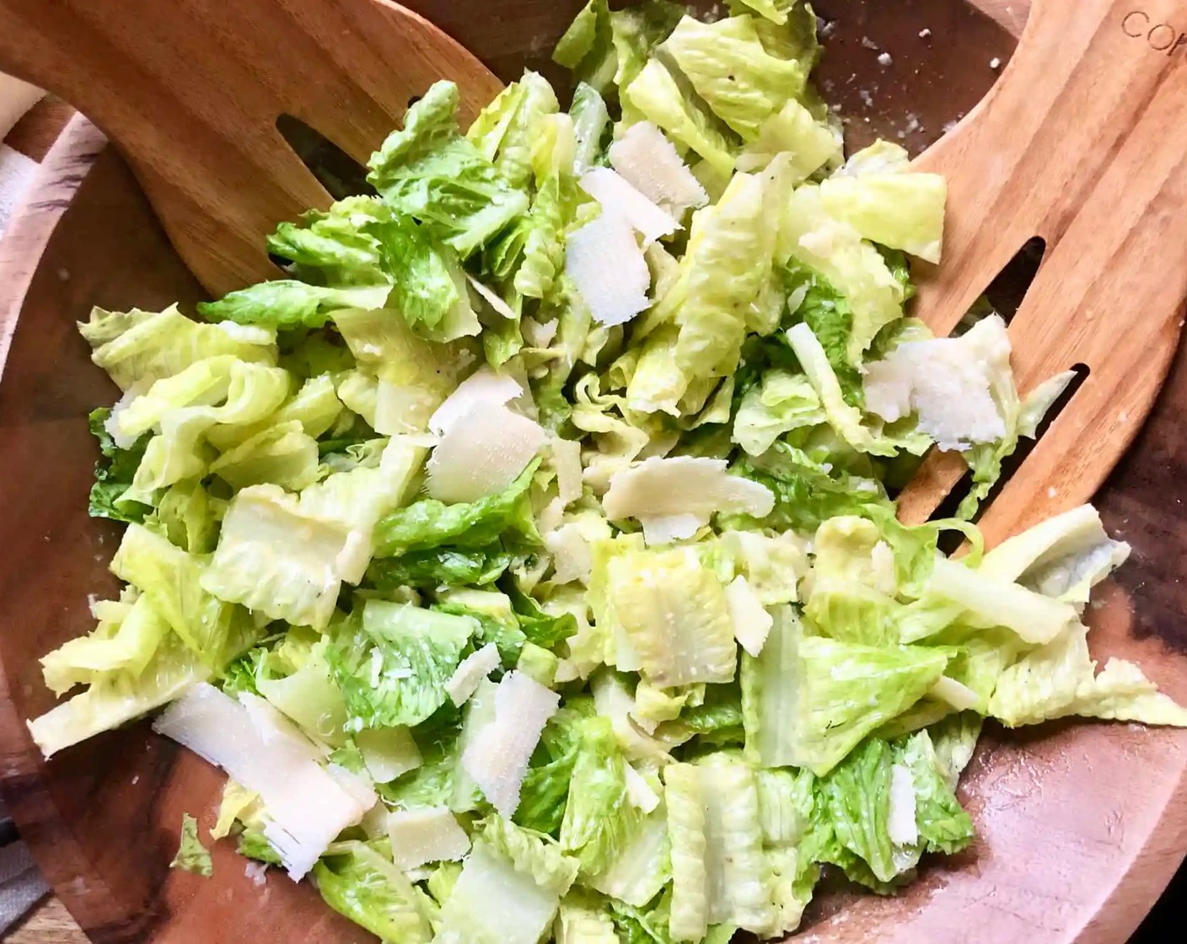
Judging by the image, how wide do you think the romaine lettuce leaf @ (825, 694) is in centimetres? 4.1 centimetres.
